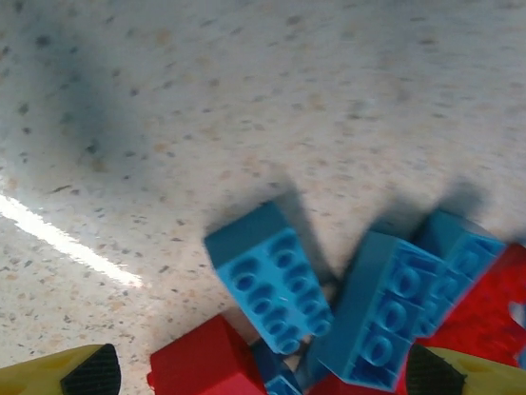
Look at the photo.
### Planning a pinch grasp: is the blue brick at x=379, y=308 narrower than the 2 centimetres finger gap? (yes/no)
No.

